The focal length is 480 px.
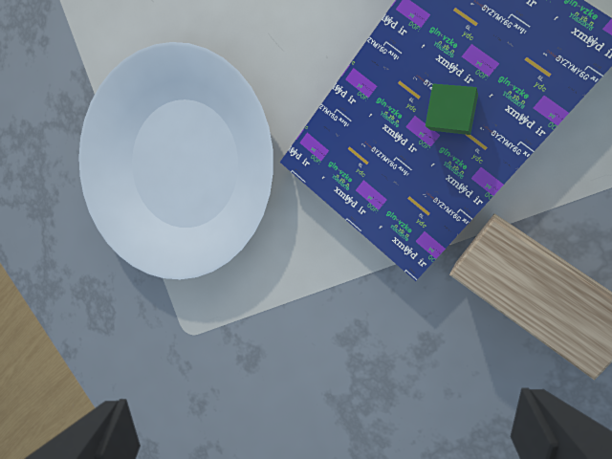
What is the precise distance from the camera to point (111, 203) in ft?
1.372

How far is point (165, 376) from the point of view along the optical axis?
432 millimetres

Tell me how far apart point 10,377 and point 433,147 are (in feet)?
5.261

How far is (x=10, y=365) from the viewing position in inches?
57.59

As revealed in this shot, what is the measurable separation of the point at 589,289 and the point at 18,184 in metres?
0.499

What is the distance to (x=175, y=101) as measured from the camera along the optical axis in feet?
1.302

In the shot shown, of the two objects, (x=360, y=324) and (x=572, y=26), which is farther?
(x=360, y=324)

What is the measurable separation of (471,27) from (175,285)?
303 mm

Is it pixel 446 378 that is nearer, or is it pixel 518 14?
pixel 518 14

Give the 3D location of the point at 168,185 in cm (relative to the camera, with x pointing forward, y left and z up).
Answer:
(40.7, 11.7, 3.7)

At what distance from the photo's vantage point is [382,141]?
319 mm

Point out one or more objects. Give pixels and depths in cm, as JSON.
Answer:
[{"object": "block", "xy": [451, 108], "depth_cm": 27.8}, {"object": "plate", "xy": [176, 161], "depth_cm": 40.2}, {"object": "book", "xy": [436, 170], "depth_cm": 30.8}]

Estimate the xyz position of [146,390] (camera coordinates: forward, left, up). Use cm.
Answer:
(44.2, 14.7, -14.9)

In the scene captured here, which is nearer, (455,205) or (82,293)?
(455,205)

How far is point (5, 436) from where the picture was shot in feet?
4.929

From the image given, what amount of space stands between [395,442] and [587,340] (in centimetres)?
16.4

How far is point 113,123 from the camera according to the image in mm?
411

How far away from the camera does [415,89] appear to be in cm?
30.8
